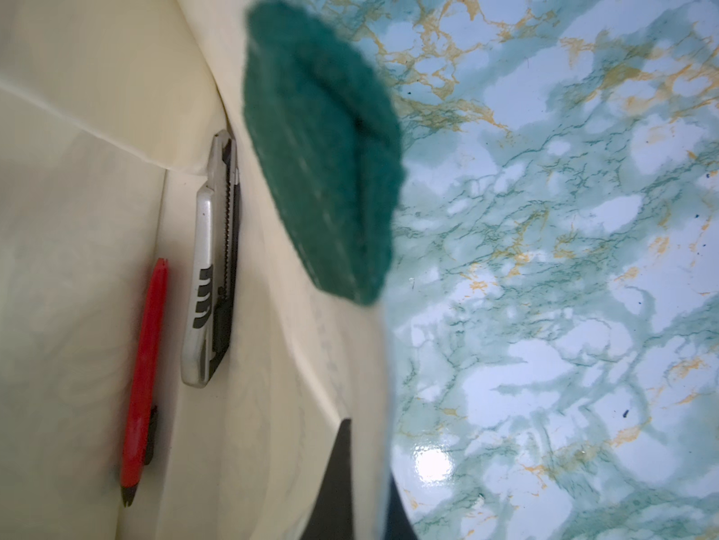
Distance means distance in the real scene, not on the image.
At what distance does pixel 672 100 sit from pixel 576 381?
22.6 centimetres

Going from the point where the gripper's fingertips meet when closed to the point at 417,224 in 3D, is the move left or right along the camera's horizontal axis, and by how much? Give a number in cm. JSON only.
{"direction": "right", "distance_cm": 4.8}

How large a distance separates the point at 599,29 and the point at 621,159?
0.100m

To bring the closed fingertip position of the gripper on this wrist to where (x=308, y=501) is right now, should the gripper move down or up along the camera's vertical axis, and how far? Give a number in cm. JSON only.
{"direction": "down", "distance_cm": 7.6}

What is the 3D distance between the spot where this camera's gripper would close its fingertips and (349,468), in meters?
0.024

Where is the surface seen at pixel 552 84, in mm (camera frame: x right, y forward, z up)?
(153, 244, 138)

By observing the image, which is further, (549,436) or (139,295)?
(549,436)

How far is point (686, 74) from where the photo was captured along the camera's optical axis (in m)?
0.252

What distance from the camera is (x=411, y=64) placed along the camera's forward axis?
236mm

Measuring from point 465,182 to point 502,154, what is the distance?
0.118ft

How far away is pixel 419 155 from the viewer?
237 millimetres

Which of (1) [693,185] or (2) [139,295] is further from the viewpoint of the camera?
(1) [693,185]

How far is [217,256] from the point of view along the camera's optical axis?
19.8cm

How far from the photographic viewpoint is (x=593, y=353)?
0.249 metres

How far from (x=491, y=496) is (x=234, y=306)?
0.242 meters

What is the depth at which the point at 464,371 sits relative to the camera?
0.794 feet

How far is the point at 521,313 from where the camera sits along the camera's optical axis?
0.802 feet

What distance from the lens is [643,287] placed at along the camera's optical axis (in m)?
0.252

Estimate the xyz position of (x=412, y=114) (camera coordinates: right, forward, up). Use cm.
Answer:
(4.1, 23.6, 11.4)

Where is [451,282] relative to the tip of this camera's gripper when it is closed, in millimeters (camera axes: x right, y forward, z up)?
(75, 144, 40)

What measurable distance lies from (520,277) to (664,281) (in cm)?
11.9

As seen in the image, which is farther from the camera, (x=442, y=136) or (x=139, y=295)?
(x=442, y=136)

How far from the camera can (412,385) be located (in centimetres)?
23.9

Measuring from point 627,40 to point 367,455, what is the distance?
1.145 ft

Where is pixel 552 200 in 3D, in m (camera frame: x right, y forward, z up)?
(0.152, 0.245, 0.052)
